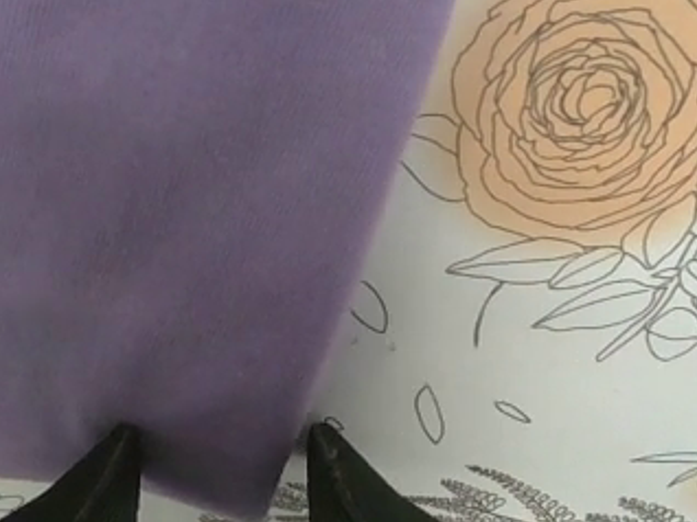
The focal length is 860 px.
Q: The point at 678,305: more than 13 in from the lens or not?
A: nope
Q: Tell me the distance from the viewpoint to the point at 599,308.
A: Around 5.4 in.
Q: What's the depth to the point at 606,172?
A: About 5.0 in from the camera.
